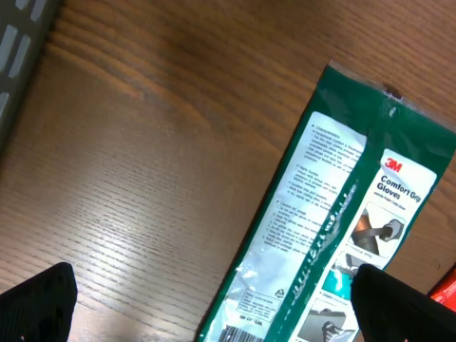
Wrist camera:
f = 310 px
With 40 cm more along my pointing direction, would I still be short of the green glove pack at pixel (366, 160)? No.
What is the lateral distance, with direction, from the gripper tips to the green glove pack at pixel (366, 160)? 12.8 cm to the right.
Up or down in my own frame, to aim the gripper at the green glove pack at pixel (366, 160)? Down.
